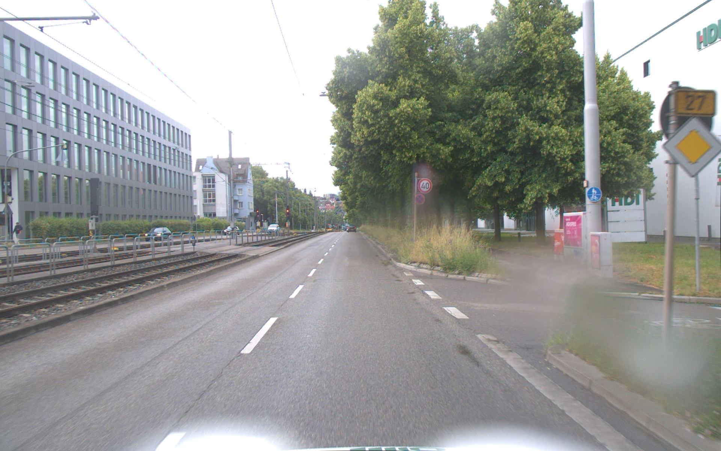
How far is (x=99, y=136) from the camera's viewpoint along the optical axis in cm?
7003

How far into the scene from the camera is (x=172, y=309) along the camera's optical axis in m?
11.4

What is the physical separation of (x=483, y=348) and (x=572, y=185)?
26.2m

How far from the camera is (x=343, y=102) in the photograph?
30096 millimetres

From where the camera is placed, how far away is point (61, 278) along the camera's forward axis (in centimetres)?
1815

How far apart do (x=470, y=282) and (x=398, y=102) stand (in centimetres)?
1390

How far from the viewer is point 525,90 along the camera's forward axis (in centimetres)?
3016

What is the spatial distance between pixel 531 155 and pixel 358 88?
29.2 feet

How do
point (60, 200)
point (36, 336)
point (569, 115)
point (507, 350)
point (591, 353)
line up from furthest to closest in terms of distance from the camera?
1. point (60, 200)
2. point (569, 115)
3. point (36, 336)
4. point (507, 350)
5. point (591, 353)

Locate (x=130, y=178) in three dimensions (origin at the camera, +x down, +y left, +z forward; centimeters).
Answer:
(-546, 3107, 7999)

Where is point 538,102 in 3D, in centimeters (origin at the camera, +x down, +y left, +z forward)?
(-540, -816, 2875)

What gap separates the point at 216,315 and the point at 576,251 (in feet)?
47.5

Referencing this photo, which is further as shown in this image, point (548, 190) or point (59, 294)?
point (548, 190)

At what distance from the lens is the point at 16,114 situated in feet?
172

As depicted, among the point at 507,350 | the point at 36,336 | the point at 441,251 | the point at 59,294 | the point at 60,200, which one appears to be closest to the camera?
the point at 507,350

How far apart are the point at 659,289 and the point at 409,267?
369 inches

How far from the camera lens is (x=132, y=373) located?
6.43 m

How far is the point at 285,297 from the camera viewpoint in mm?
13292

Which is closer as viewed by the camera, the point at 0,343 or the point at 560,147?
the point at 0,343

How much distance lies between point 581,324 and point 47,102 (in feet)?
201

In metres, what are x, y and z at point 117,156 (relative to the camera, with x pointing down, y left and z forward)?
(-7.74, 30.85, 75.07)

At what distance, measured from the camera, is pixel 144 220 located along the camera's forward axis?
233 ft

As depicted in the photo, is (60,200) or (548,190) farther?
(60,200)
